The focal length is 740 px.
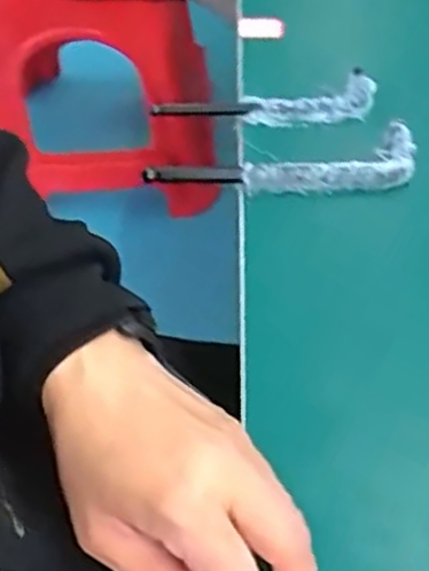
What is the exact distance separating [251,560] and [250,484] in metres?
0.029

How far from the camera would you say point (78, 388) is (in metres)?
0.320

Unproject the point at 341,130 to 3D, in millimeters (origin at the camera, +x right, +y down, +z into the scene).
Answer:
(89, -110, 508)

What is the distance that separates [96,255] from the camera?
0.371 metres

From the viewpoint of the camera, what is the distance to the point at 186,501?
0.297m

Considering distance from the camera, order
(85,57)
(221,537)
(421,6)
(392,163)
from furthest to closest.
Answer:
1. (85,57)
2. (421,6)
3. (392,163)
4. (221,537)

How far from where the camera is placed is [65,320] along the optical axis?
1.123 ft

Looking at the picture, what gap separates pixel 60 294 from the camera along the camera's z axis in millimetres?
345

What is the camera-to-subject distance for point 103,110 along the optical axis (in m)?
1.579

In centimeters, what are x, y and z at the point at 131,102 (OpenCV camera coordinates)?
(-17.7, -38.8, 155.1)

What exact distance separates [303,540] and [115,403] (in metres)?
0.094

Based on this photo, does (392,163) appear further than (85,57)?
No

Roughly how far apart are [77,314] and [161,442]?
2.85 inches

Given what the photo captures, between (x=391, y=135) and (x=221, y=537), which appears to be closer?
(x=221, y=537)

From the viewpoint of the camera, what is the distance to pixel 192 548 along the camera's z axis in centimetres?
29.8

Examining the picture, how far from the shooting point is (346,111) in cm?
51.1

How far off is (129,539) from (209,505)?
1.59 inches

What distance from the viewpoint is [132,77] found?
1.530m

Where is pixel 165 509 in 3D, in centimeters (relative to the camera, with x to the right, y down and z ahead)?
(-1.7, 8.2, 29.6)

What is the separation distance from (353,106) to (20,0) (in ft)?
2.364

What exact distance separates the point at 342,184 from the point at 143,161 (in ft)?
2.726

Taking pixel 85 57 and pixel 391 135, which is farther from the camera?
pixel 85 57

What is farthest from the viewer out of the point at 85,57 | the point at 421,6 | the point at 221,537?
the point at 85,57
